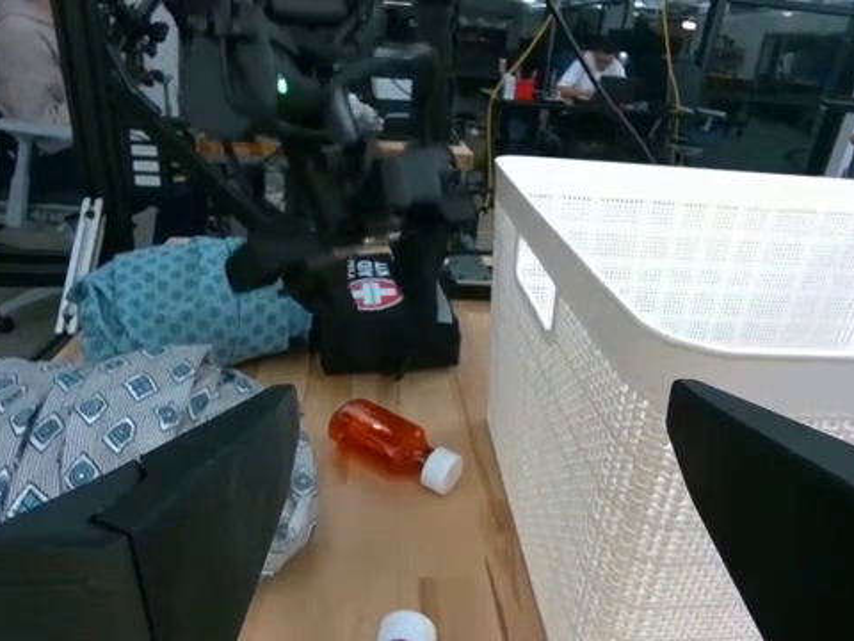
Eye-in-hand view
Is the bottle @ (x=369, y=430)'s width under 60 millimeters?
yes

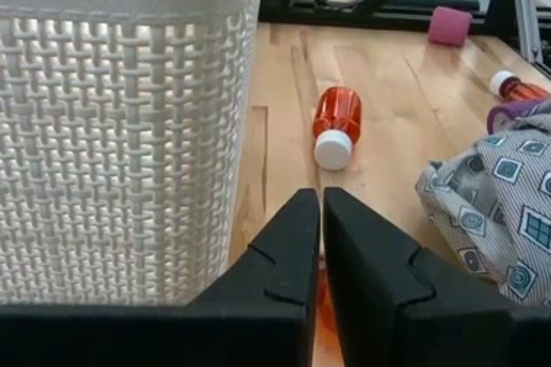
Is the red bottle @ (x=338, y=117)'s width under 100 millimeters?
yes

